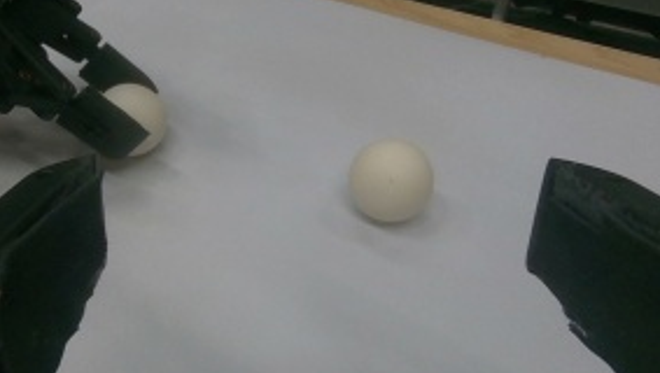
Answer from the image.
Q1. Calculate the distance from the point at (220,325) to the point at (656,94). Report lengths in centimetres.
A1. approx. 34.3 centimetres

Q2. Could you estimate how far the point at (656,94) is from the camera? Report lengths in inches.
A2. approx. 14.9 inches

